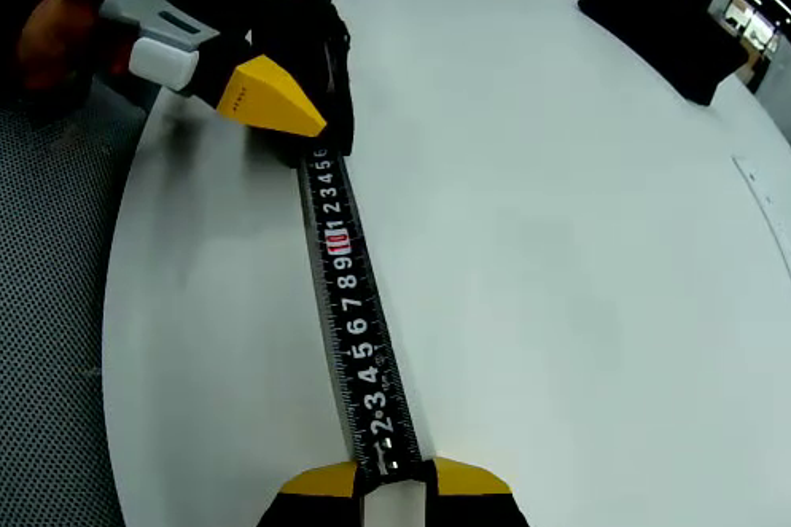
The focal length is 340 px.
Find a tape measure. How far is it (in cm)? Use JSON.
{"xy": [357, 341], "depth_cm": 13.0}
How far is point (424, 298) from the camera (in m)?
0.15
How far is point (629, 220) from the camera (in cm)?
16.5
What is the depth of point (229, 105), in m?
0.12
